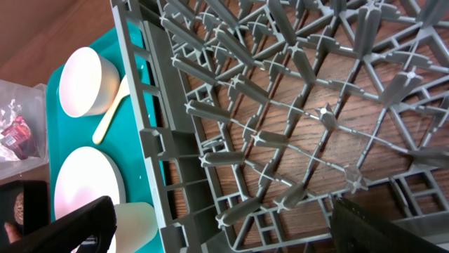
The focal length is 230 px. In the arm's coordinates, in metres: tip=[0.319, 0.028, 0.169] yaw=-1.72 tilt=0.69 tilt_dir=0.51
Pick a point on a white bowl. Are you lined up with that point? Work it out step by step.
White bowl: at (89, 81)
Where the gripper would land if it went straight down: (294, 171)
Gap right in the image ≈ -0.327 m
Gap up in the image ≈ 0.135 m
Image right, in the arm's axes = (cos(yaw), sin(yaw)) = (cos(-1.72), sin(-1.72)) = (-0.149, -0.989)
Image up, in the arm's axes = (-sin(yaw), cos(yaw)) = (0.989, -0.149)
Move = gap right × image right + gap up × image up = -0.327 × (-0.149, -0.989) + 0.135 × (0.989, -0.149) = (0.182, 0.303) m
Target = tip + move = (0.319, 0.028) + (0.182, 0.303) = (0.501, 0.331) m
Distance to move = √(0.182² + 0.303²) = 0.353 m
Lined up (within 0.02 m)? 0.353 ≥ 0.02, so no
